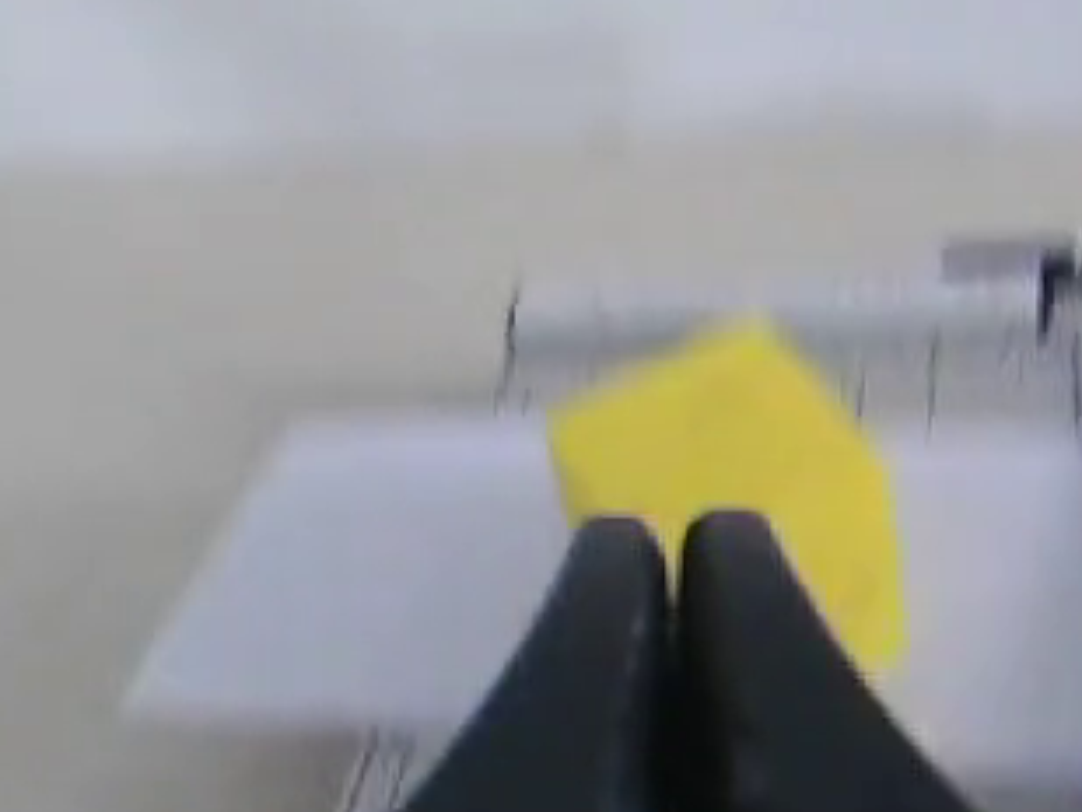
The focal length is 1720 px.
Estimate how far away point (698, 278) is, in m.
0.623
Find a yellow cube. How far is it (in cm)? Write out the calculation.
Position in the image: (730, 421)
Edge pixels: (595, 382), (894, 537)
Span in the image = √((894 − 595)² + (537 − 382)²) = 337 px
True span ≈ 8.1 cm
Depth = focal length × true span ÷ span in the image = 1720 × 8.1 ÷ 337 = 41.3 cm
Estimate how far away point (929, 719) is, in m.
0.401
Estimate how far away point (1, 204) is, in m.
0.769
